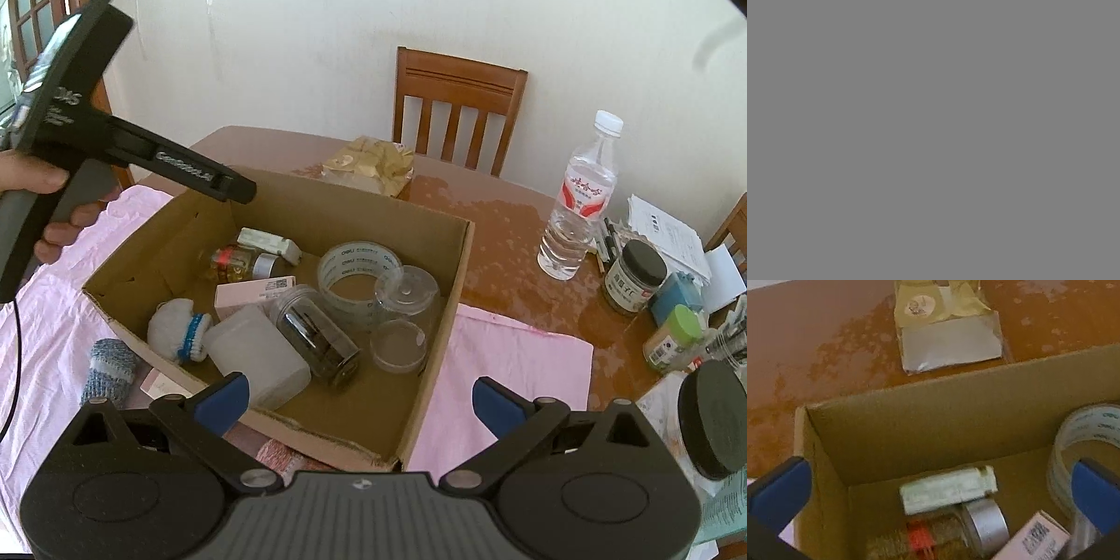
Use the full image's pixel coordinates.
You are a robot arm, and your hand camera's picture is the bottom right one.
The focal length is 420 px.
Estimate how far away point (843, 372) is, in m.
0.413
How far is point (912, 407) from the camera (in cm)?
25.8
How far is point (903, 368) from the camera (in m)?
0.411
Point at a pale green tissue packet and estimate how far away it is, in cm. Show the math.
Pixel: (948, 489)
Endpoints: (901, 501), (995, 477)
Apparent size = sqrt((995 - 901)^2 + (501 - 477)^2) = 97 px
True size: about 6.3 cm
Distance = focal length * true size / apparent size = 420 * 6.3 / 97 = 27.3 cm
